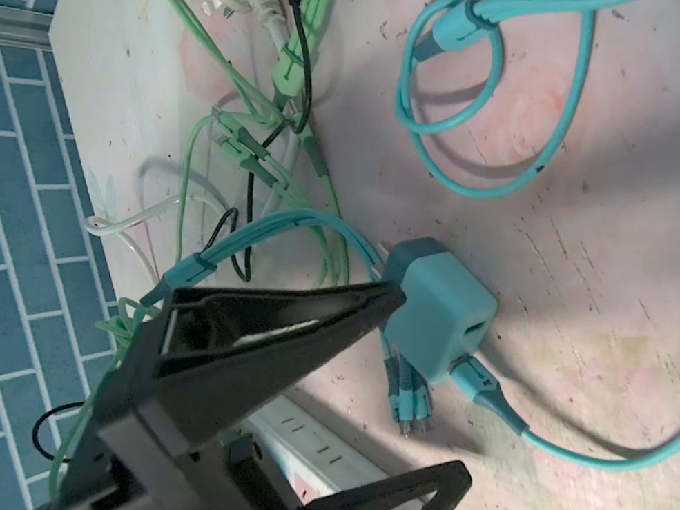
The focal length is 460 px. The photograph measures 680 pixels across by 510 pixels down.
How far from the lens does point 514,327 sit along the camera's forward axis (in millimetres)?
177

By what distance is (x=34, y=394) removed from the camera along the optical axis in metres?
0.719

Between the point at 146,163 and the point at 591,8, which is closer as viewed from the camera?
the point at 591,8

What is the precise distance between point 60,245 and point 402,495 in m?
0.684

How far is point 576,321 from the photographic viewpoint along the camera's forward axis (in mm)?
153

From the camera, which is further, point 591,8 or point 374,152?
point 374,152

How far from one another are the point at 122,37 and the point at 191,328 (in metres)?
0.414

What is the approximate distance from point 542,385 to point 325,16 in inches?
7.77

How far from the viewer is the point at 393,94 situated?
8.67 inches

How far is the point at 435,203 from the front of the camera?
0.677 feet

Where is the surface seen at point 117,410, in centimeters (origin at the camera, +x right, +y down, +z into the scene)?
(-5.1, 3.7, 13.1)

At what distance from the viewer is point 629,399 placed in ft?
0.452

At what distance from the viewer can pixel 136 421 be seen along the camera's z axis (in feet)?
0.425

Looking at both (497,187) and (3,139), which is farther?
(3,139)

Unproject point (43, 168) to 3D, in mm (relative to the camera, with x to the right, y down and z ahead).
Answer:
(-367, -99, 770)

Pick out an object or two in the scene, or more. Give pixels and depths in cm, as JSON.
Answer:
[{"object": "teal USB charger plug", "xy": [438, 311], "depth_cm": 17.7}]

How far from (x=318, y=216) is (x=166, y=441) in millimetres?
144

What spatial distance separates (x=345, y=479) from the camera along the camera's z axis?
0.856ft
